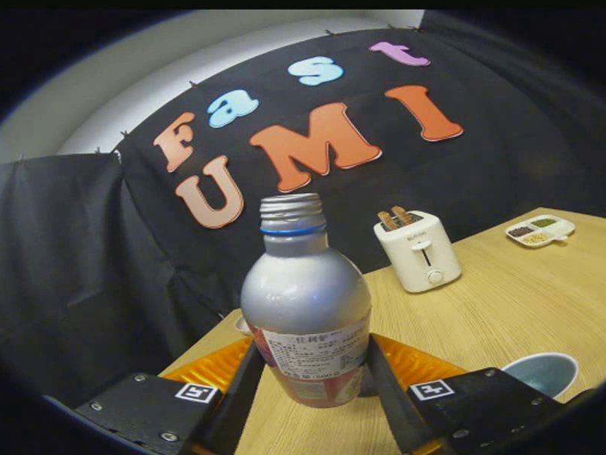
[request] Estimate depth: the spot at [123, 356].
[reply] That's 73.1 centimeters.
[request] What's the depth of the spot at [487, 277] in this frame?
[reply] About 35.1 centimeters.
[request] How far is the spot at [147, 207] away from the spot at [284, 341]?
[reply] The distance is about 135.3 centimeters.
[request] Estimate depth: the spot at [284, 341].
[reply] Close to 10.3 centimeters.
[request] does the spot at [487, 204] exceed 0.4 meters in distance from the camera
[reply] yep
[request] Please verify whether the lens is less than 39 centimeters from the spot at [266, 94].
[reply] nope
